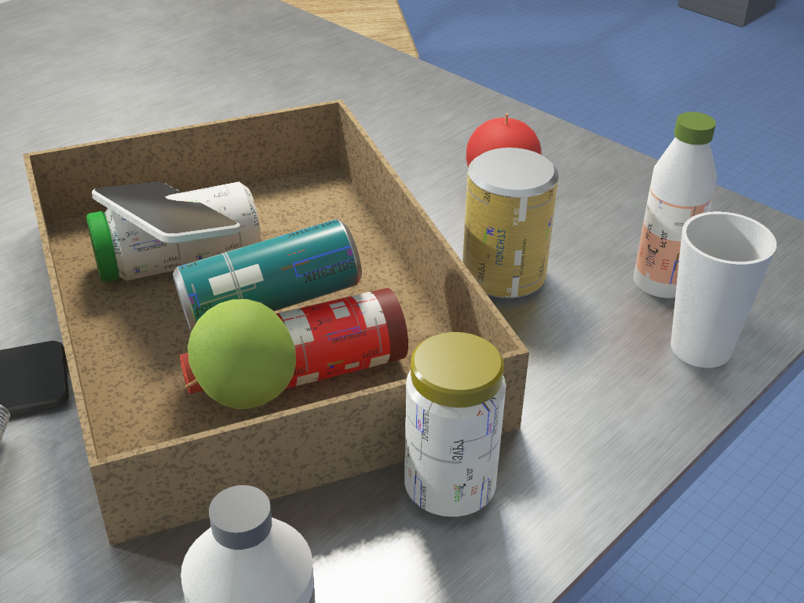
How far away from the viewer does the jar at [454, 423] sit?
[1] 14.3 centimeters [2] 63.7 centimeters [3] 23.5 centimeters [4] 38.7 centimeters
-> 2
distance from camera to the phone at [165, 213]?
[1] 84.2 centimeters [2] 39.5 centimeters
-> 1
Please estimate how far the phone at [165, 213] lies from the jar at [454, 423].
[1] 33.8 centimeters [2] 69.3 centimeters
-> 1
